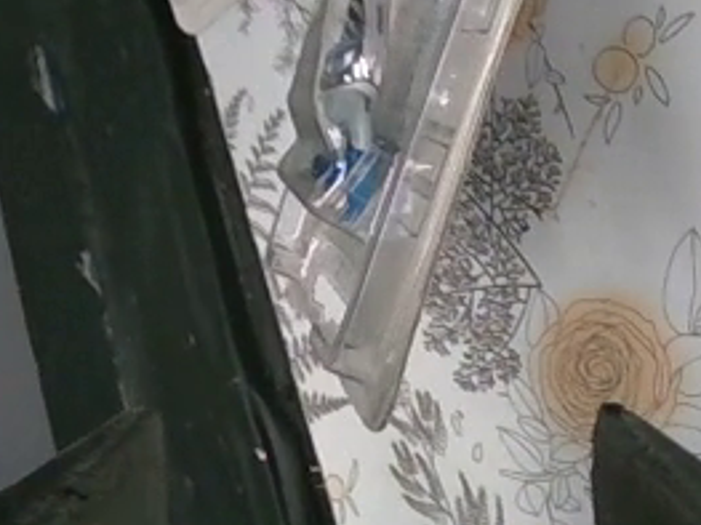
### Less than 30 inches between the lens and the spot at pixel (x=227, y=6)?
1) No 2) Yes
2)

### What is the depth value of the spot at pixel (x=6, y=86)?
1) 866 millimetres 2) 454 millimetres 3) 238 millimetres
2)

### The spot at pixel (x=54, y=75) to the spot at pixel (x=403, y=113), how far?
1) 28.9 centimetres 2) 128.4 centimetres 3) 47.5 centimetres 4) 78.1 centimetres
1)

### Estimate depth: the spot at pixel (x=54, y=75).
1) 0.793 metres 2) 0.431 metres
2)

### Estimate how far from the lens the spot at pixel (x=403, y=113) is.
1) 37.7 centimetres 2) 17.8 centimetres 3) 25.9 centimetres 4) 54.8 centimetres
2)

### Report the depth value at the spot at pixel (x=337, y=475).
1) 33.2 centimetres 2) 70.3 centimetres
1)

